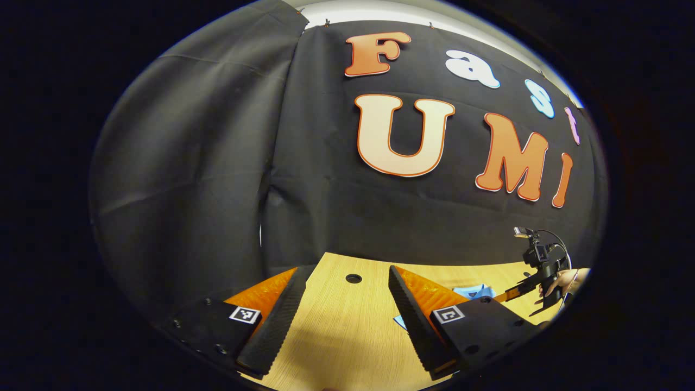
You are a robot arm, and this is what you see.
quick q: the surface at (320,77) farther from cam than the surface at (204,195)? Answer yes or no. Yes
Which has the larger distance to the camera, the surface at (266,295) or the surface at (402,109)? From the camera's viewpoint, the farther of the surface at (266,295) and the surface at (402,109) is the surface at (402,109).
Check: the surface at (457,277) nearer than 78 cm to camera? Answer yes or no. Yes
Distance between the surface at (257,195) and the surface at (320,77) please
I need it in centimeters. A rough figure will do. distance from the surface at (257,195) to the surface at (320,77) is roughly 53 cm
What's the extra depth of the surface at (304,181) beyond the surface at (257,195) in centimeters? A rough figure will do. The surface at (304,181) is more remote from the camera than the surface at (257,195) by 11 cm.
